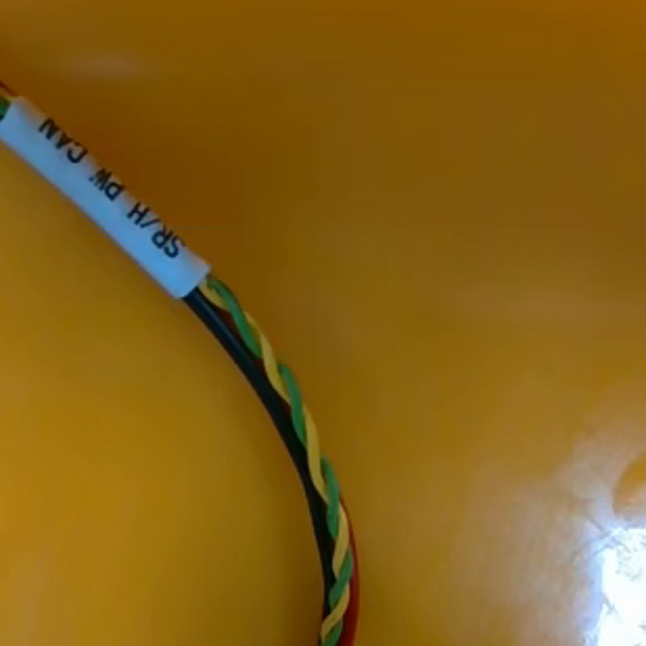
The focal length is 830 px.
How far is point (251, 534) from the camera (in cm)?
9.6
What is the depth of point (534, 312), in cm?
9.1
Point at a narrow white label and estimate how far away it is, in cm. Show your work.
Location: (74, 170)
Endpoints: (8, 112), (197, 283)
Size in the image = √((197 - 8)² + (283 - 112)²) = 255 px
Real size ≈ 2.4 cm
Depth = focal length × real size / size in the image = 830 × 2.4 / 255 = 7.8 cm
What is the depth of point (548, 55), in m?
0.083
